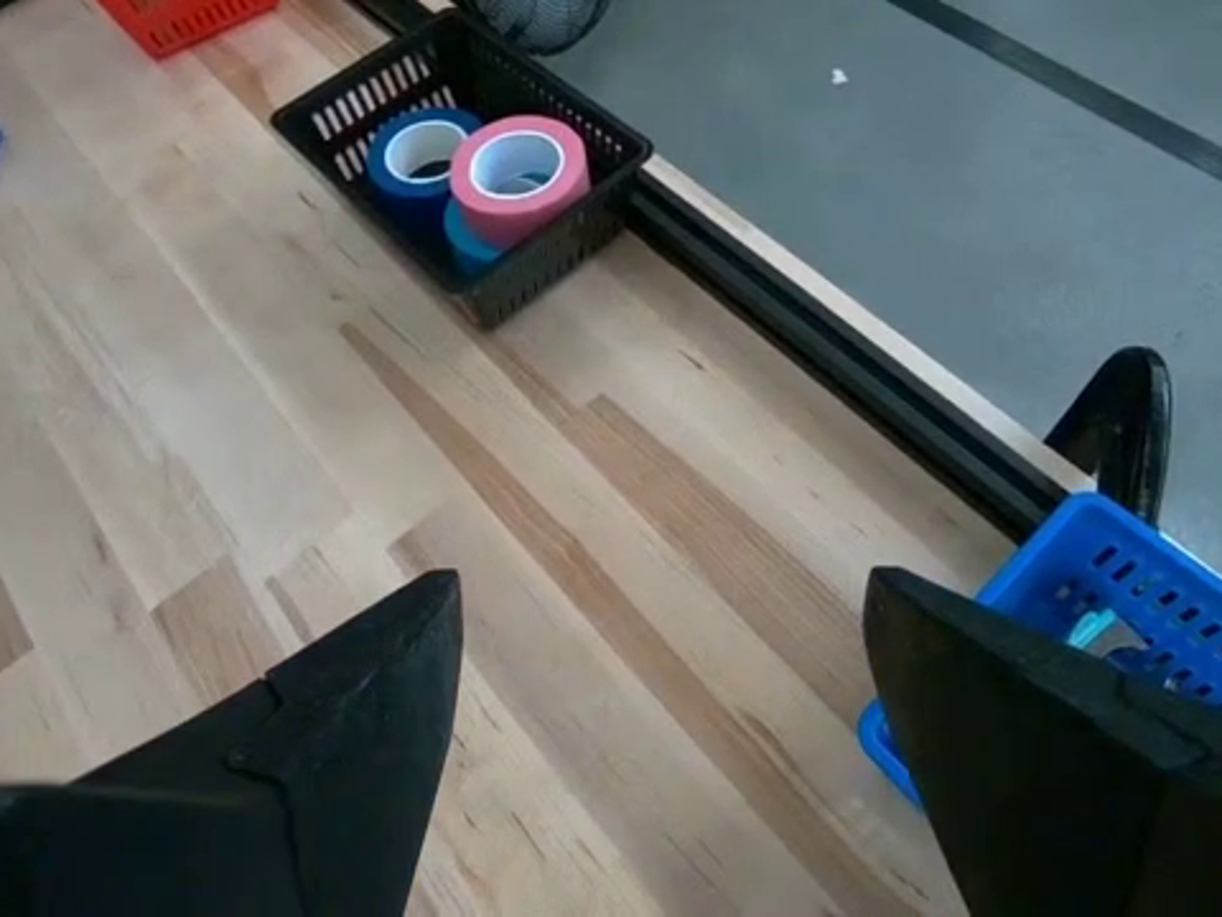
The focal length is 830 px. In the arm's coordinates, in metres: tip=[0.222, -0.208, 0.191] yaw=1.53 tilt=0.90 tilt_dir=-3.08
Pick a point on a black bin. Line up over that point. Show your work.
Black bin: pixel (449, 64)
Going straight down, the gripper lands at: (699, 811)
Error right in the image ≈ -0.109 m
Error up in the image ≈ 0.356 m
Image right, in the arm's axes = (cos(yaw), sin(yaw)) = (cos(1.53), sin(1.53)) = (0.041, 0.999)
Image up, in the arm's axes = (-sin(yaw), cos(yaw)) = (-0.999, 0.041)
Move = error right · image right + error up · image up = -0.109 · (0.041, 0.999) + 0.356 · (-0.999, 0.041) = (-0.360, -0.094) m
Target = tip + move = (0.222, -0.208) + (-0.360, -0.094) = (-0.138, -0.302) m
Distance to move = √((-0.360)² + (-0.094)²) = 0.372 m
Lined up before the move (within 0.02 m)? 0.372 ≥ 0.02, so no
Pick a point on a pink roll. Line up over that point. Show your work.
Pink roll: pixel (523, 151)
Going straight down, the gripper lands at: (699, 811)
Error right in the image ≈ -0.063 m
Error up in the image ≈ 0.275 m
Image right, in the arm's axes = (cos(yaw), sin(yaw)) = (cos(1.53), sin(1.53)) = (0.041, 0.999)
Image up, in the arm's axes = (-sin(yaw), cos(yaw)) = (-0.999, 0.041)
Move = error right · image right + error up · image up = -0.063 · (0.041, 0.999) + 0.275 · (-0.999, 0.041) = (-0.277, -0.052) m
Target = tip + move = (0.222, -0.208) + (-0.277, -0.052) = (-0.055, -0.260) m
Distance to move = √((-0.277)² + (-0.052)²) = 0.282 m
Lined up before the move (within 0.02 m)? 0.282 ≥ 0.02, so no
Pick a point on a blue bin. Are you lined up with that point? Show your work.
Blue bin: pixel (1095, 561)
Going straight down, the gripper lands at: (699, 811)
Error right in the image ≈ 0.134 m
Error up in the image ≈ 0.070 m
Image right, in the arm's axes = (cos(yaw), sin(yaw)) = (cos(1.53), sin(1.53)) = (0.041, 0.999)
Image up, in the arm's axes = (-sin(yaw), cos(yaw)) = (-0.999, 0.041)
Move = error right · image right + error up · image up = 0.134 · (0.041, 0.999) + 0.070 · (-0.999, 0.041) = (-0.064, 0.137) m
Target = tip + move = (0.222, -0.208) + (-0.064, 0.137) = (0.158, -0.071) m
Distance to move = √((-0.064)² + 0.137²) = 0.151 m
Lined up (within 0.02 m)? 0.151 ≥ 0.02, so no
